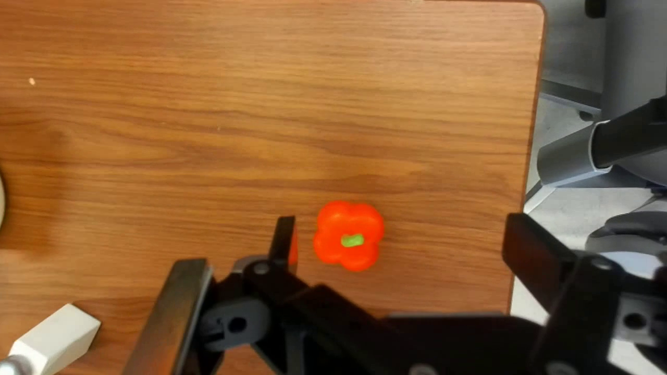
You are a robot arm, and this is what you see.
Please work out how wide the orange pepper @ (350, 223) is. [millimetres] About 45mm
